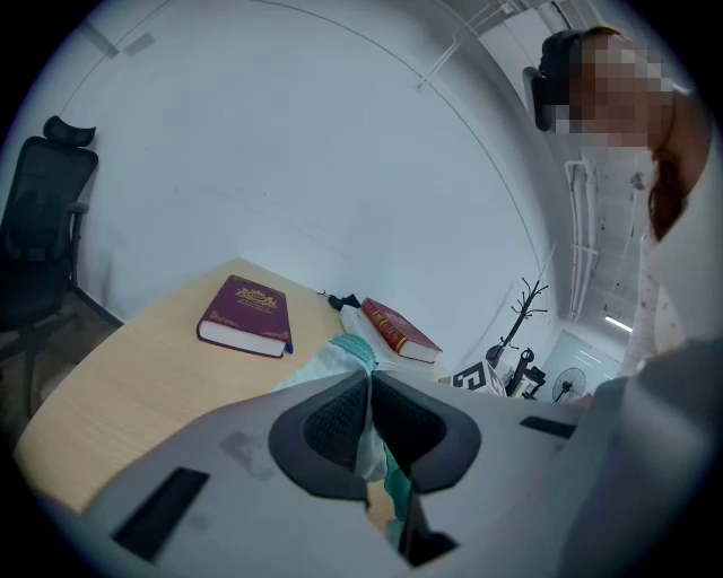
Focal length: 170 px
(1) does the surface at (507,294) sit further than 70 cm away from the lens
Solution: Yes.
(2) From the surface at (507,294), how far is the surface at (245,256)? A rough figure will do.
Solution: Roughly 213 cm.
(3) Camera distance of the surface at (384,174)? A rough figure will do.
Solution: I'd estimate 72 cm.
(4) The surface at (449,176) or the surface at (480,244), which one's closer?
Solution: The surface at (449,176) is in front.
